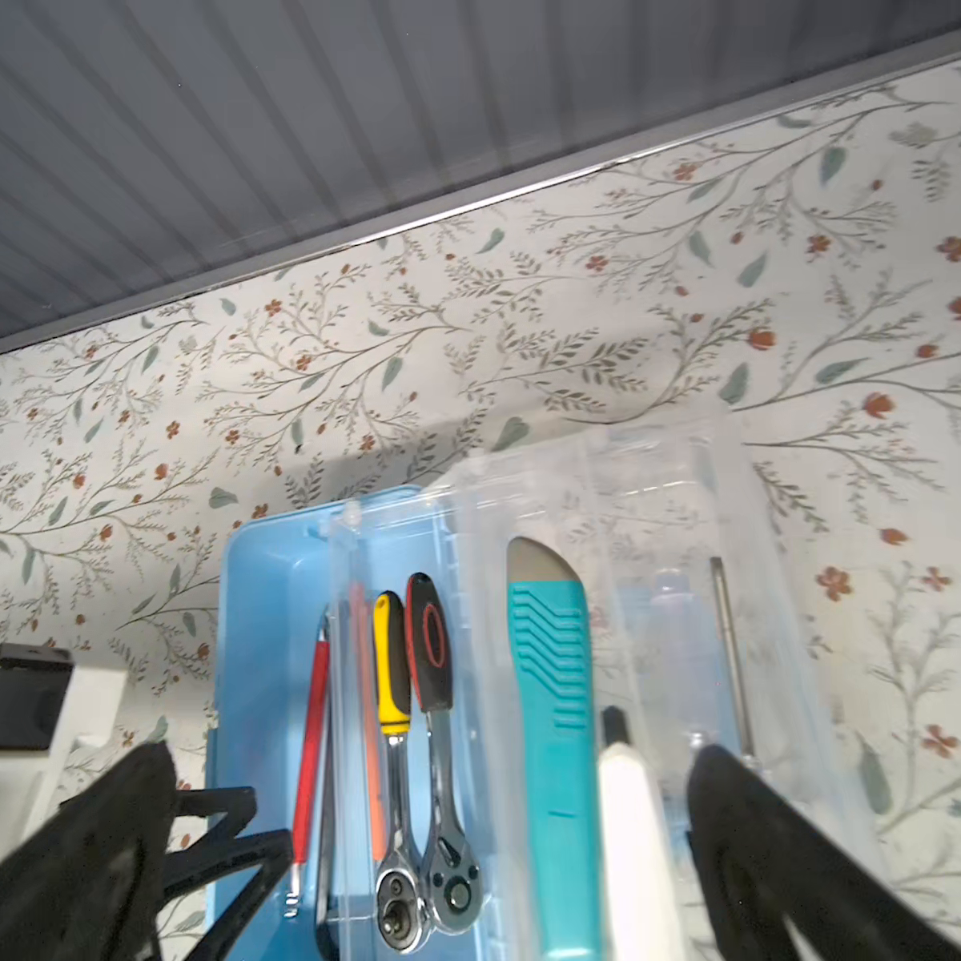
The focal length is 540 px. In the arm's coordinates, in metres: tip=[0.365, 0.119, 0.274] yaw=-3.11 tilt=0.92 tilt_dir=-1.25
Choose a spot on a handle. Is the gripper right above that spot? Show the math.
Handle: pixel (423, 605)
Going straight down, the gripper lands at: (576, 731)
Gap right in the picture ≈ -0.081 m
Gap up in the picture ≈ 0.067 m
Picture right, in the arm's axes = (cos(yaw), sin(yaw)) = (cos(-3.11), sin(-3.11)) = (-1.000, -0.032)
Picture up, in the arm's axes = (-sin(yaw), cos(yaw)) = (0.032, -1.000)
Move = gap right × picture right + gap up × picture up = -0.081 × (-1.000, -0.032) + 0.067 × (0.032, -1.000) = (0.083, -0.064) m
New position = tip + move = (0.365, 0.119) + (0.083, -0.064) = (0.448, 0.055) m
Length of the move = √(0.083² + (-0.064)²) = 0.105 m
Lined up (within 0.02 m)? 0.105 ≥ 0.02, so no
